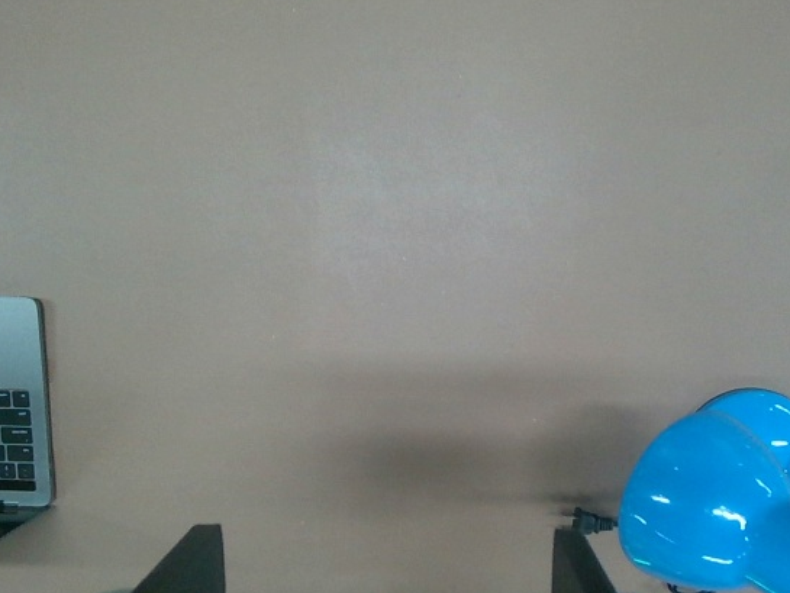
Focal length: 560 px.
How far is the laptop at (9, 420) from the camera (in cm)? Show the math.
Actual size: about 22.7 cm
Endpoints: (9, 297), (9, 531)
Size in pixels = 531 - 297 = 234 px
Distance from the camera = focal length * actual size / size in pixels = 560 * 22.7 / 234 = 54.3 cm
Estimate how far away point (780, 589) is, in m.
0.289
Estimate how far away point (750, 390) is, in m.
0.542
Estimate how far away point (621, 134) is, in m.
0.519
